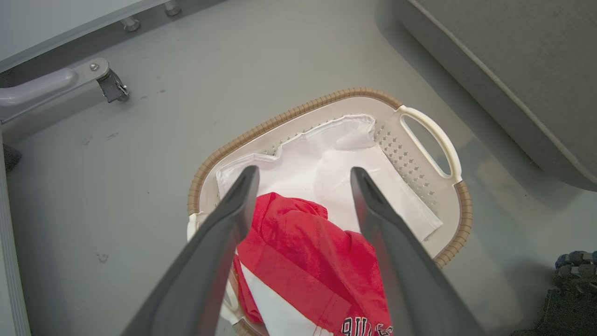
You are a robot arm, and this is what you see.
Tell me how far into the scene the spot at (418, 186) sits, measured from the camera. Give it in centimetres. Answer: 32.0 centimetres
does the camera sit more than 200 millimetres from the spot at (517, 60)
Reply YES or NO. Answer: YES
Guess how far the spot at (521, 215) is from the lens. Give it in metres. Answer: 0.400 metres
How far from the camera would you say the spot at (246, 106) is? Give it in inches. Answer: 18.2 inches
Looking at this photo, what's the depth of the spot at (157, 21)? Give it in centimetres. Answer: 53.5 centimetres
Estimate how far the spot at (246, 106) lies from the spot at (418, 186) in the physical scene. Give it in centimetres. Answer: 34.5 centimetres
